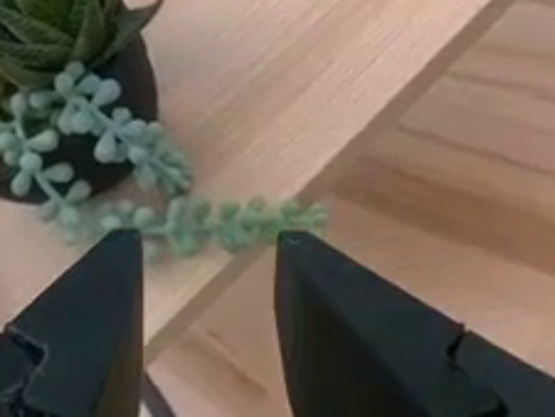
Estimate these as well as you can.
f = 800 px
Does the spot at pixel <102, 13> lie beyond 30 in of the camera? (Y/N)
N.
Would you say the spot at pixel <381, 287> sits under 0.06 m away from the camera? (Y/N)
N.
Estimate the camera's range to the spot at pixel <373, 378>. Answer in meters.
0.077 m.
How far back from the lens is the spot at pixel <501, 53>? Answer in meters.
0.471 m.
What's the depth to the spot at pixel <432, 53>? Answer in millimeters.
301 mm.
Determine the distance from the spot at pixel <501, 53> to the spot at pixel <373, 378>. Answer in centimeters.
42.3 cm.
